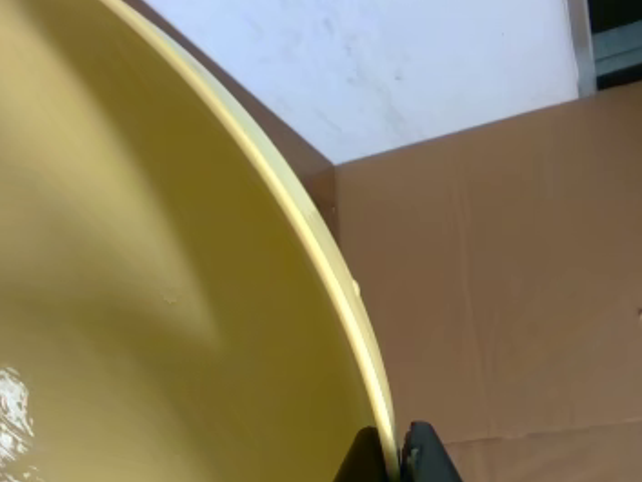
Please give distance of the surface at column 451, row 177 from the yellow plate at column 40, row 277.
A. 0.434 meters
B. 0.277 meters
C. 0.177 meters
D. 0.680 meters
D. 0.680 meters

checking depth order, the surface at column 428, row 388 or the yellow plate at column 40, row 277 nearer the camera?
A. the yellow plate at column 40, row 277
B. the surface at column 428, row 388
A. the yellow plate at column 40, row 277

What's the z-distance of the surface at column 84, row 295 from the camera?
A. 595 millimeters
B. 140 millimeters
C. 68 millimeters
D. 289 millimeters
B. 140 millimeters

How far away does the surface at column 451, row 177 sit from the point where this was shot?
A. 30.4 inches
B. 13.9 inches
A. 30.4 inches

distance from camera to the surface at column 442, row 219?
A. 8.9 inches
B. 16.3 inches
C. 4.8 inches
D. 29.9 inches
D. 29.9 inches

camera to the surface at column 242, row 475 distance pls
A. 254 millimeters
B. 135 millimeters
B. 135 millimeters

